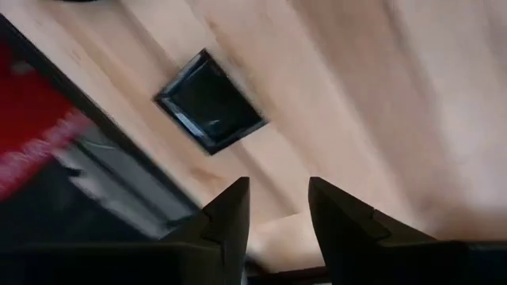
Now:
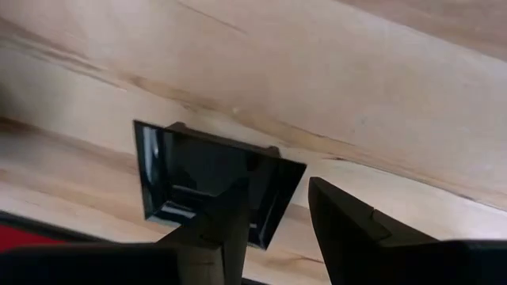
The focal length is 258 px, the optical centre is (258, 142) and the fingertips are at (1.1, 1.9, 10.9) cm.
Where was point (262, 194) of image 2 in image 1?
[233, 124]
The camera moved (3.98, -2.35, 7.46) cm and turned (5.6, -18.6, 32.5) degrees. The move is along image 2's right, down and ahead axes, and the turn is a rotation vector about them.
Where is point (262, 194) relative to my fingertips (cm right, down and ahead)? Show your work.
Same point in image 1: (233, 124)
Lens distortion: small
Corrected for the turn = (233, 124) rotated by (-5.6, 18.6, -32.5) degrees = (315, 141)
Parallax in x = 315 - 262 = 53 px
Pixels from centre = 315 - 258 = 57 px
Depth = (focal length * move right - pixels from centre * move ahead) / parallax = (258 * 3.98 - 57 * 7.46) / 53 = (1026.84 - 425.22) / 53 = 601.62 / 53 = 11.4 cm
Right of the camera = (x - centre x) * depth / focal length = (262 - 258) * 11.4 / 258 = 0.2 cm
Down from the camera = (y - centre y) * depth / focal length = (194 - 142) * 11.4 / 258 = 2.3 cm
From the fingertips = (right, down, depth) - fingertips = (0.2, 2.3, 11.4) - (1.1, 1.9, 10.9) = (-0.9, 0.4, 0.5) cm
Is that point where the fingertips would close? yes
